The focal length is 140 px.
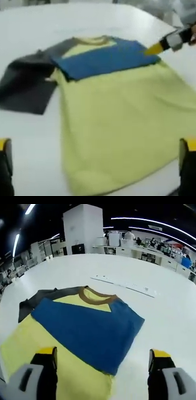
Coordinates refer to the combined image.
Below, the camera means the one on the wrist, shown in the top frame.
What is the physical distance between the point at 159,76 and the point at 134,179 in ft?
0.853

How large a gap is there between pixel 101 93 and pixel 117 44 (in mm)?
227

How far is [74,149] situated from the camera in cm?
19.6

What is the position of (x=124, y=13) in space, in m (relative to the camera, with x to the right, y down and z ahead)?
(0.179, -0.547, 0.808)

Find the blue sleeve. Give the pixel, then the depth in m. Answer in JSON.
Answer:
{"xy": [99, 60], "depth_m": 0.351}

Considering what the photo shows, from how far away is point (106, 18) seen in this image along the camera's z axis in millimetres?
652

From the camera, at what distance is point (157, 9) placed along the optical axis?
2.272 metres

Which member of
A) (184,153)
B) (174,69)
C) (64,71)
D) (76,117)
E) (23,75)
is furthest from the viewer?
(174,69)

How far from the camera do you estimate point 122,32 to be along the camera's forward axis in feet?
1.750

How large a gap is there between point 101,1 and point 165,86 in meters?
2.393

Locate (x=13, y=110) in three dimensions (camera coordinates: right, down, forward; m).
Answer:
(-0.149, 0.026, 0.224)

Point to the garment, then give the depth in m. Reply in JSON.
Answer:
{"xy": [123, 109], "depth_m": 0.257}

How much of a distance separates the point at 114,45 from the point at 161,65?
157mm

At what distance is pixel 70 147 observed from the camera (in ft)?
0.649

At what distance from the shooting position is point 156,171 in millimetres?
181

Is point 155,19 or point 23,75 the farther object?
point 155,19

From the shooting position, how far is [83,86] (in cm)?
28.8

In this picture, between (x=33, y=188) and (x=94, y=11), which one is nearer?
(x=33, y=188)

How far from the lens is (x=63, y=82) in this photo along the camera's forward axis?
286 mm
